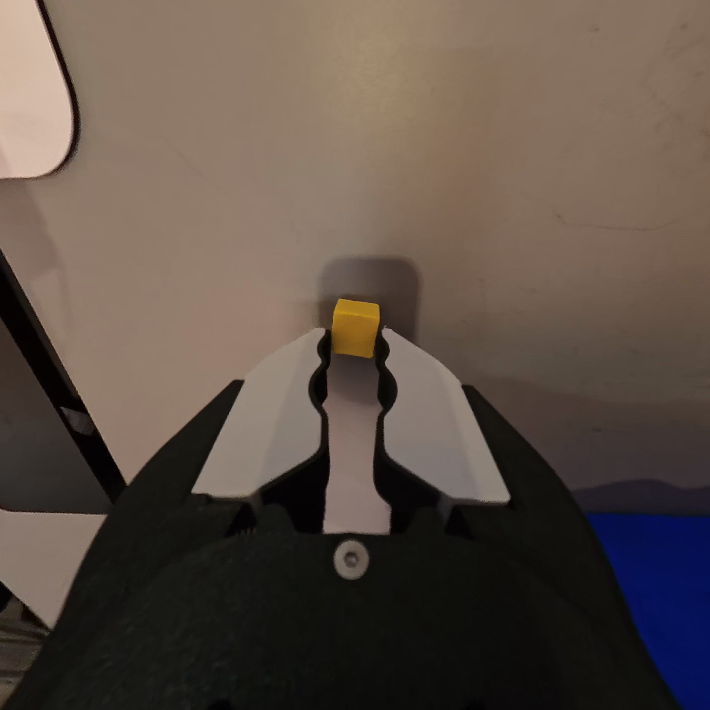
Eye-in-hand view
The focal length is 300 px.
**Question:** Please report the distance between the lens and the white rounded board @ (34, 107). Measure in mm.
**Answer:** Roughly 111 mm.

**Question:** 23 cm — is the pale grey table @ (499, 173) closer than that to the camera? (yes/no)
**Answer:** yes

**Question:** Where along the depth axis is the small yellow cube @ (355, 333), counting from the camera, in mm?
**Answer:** About 129 mm from the camera.

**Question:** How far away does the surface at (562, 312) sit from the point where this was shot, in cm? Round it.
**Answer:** The depth is 14 cm.

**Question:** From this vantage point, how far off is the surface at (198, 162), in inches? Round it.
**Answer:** Somewhere near 5 in.

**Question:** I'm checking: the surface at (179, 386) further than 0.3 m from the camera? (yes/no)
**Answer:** no

